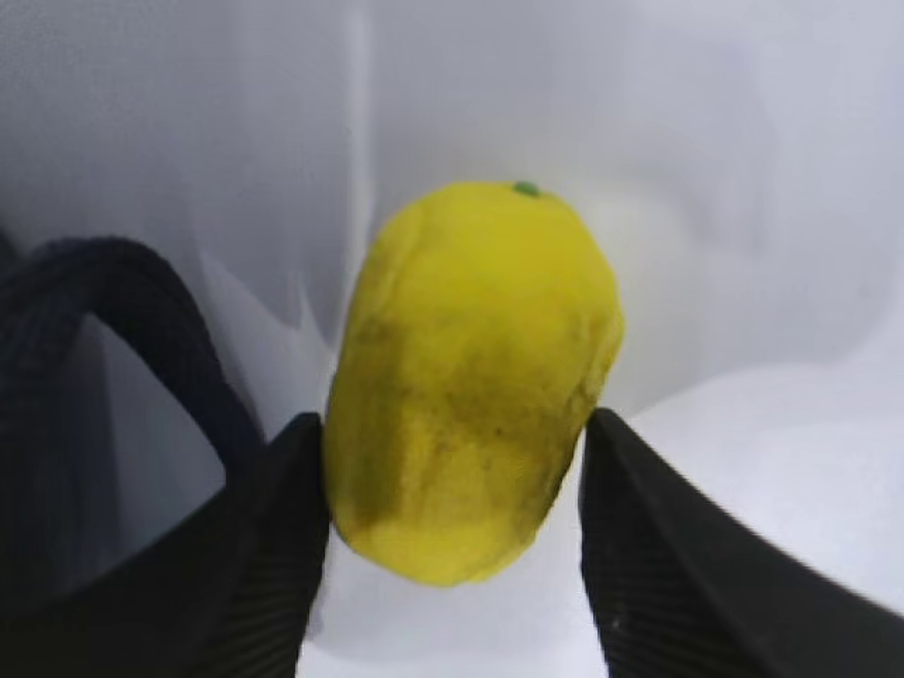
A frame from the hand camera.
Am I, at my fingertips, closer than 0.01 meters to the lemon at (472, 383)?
no
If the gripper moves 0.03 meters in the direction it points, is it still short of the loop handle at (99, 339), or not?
yes
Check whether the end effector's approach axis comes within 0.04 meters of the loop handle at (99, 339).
no
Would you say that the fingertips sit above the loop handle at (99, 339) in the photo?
no
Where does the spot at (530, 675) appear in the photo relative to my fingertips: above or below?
below
